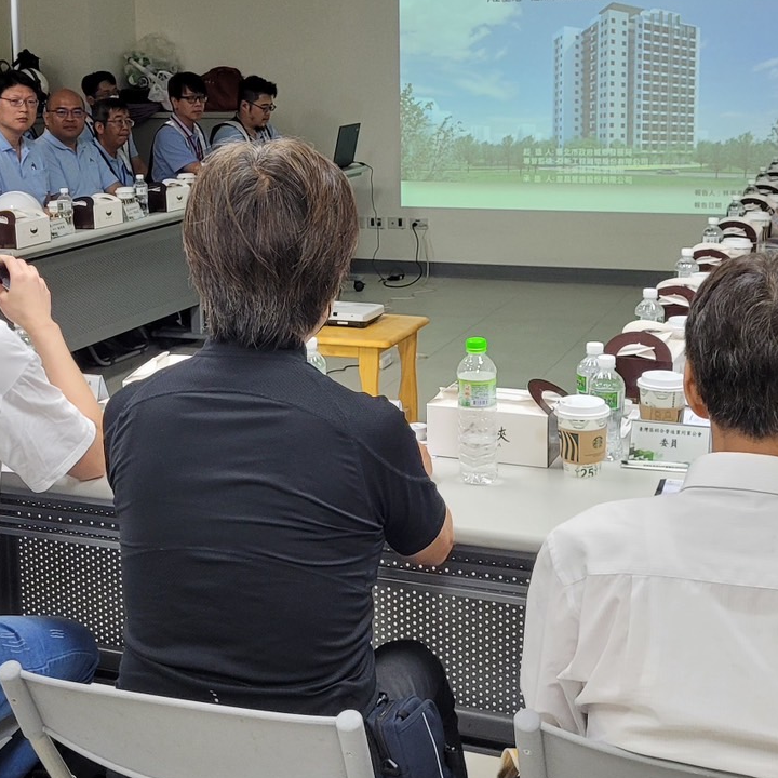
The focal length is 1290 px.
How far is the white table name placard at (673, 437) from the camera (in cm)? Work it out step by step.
Edges: (627, 443), (710, 435)
Real size ≈ 14.1 cm
Apparent size = sqrt((710 - 627)^2 + (443 - 435)^2) = 83 px
Distance from the camera = focal length * real size / apparent size = 1290 * 14.1 / 83 = 219.1 cm
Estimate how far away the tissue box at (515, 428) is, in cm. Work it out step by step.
Edges: (425, 420), (555, 431)
Real size ≈ 22.3 cm
Apparent size = sqrt((555 - 425)^2 + (431 - 420)^2) = 130 px
Distance from the camera = focal length * real size / apparent size = 1290 * 22.3 / 130 = 221.3 cm
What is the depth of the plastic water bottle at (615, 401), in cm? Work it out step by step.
Edges: (596, 358), (621, 450)
Real size ≈ 17.0 cm
Apparent size = sqrt((621 - 596)^2 + (450 - 358)^2) = 95 px
Distance from the camera = focal length * real size / apparent size = 1290 * 17.0 / 95 = 230.8 cm
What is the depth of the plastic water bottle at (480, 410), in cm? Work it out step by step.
Edges: (476, 336), (480, 484)
Real size ≈ 25.1 cm
Apparent size = sqrt((480 - 476)^2 + (484 - 336)^2) = 148 px
Distance from the camera = focal length * real size / apparent size = 1290 * 25.1 / 148 = 218.8 cm
